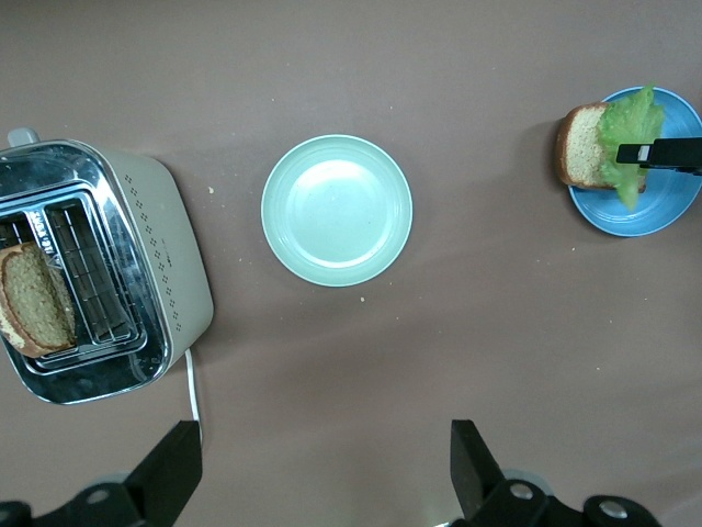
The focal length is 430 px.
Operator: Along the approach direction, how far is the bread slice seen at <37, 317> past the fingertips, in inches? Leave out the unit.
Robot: 8.8
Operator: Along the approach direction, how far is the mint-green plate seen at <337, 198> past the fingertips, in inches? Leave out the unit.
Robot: 16.7
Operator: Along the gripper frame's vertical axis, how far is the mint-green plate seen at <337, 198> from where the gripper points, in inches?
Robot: up: 4.7
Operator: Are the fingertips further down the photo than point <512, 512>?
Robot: no
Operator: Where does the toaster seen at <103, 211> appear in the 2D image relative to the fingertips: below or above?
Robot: above
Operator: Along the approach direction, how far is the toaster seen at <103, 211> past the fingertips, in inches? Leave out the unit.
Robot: 9.2
